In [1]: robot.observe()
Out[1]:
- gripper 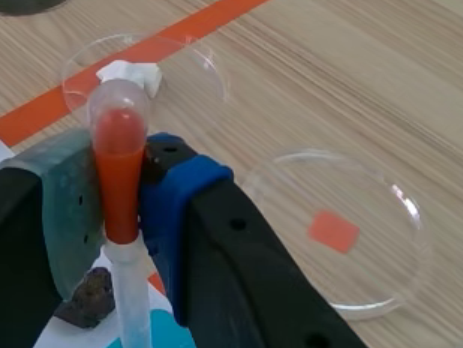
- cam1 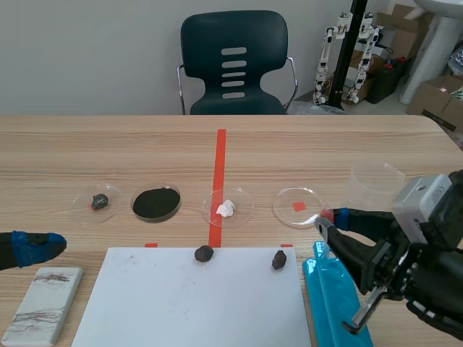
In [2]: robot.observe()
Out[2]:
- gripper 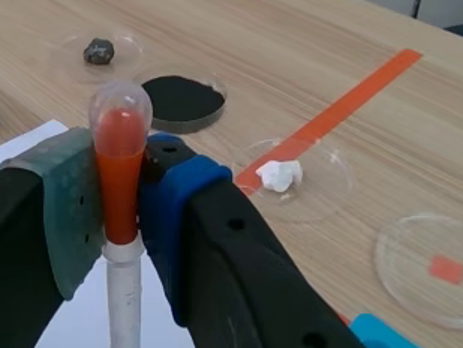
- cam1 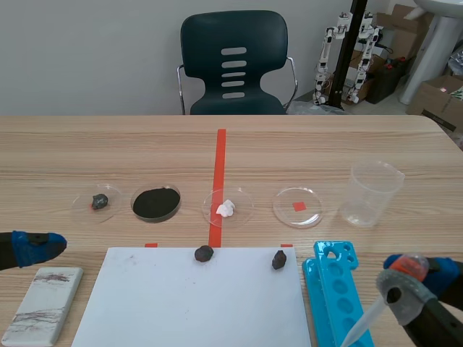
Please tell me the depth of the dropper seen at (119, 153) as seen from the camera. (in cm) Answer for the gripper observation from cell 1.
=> 10.1
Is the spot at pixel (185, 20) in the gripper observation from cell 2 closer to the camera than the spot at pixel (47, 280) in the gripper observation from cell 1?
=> no
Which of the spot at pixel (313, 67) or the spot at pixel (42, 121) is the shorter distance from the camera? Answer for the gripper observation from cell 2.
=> spot at pixel (42, 121)
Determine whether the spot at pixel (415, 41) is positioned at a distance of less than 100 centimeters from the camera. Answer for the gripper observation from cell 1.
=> yes
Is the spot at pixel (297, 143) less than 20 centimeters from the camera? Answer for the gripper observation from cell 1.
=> no
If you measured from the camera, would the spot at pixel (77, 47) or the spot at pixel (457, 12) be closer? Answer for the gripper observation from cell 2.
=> spot at pixel (77, 47)
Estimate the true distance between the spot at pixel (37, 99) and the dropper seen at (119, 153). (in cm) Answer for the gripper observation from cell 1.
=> 22.2
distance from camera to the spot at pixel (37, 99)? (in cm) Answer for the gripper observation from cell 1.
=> 30.3
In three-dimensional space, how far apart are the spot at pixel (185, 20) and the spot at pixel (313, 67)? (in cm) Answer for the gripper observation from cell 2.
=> 15.4
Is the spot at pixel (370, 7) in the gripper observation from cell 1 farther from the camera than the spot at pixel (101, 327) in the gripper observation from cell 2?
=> yes
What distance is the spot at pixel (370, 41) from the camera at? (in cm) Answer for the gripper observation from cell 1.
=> 39.3
